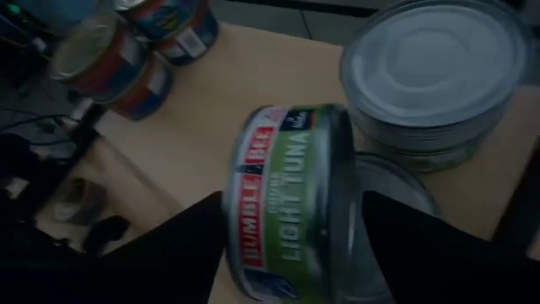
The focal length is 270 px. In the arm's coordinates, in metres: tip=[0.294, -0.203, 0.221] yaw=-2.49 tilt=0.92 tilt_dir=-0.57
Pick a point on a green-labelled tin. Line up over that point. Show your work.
Green-labelled tin: pixel (287, 203)
Where the gripper would land: (298, 200)
Error right in the picture ≈ 0.005 m, after correcting for the viewing angle (in raw pixels, the point is left of the landing spot)
Error up in the picture ≈ -0.009 m
Picture right, in the arm's axes = (cos(yaw), sin(yaw)) = (cos(-2.49), sin(-2.49)) = (-0.795, -0.606)
Picture up, in the arm's axes = (-sin(yaw), cos(yaw)) = (0.606, -0.795)
Move = error right · picture right + error up · picture up = 0.005 · (-0.795, -0.606) + (-0.009) · (0.606, -0.795) = (-0.009, 0.004) m
Goal = tip + move = (0.294, -0.203) + (-0.009, 0.004) = (0.285, -0.199) m
Length of the move = √((-0.009)² + 0.004²) = 0.010 m
Lined up already (within 0.02 m)? 0.010 < 0.02, so yes
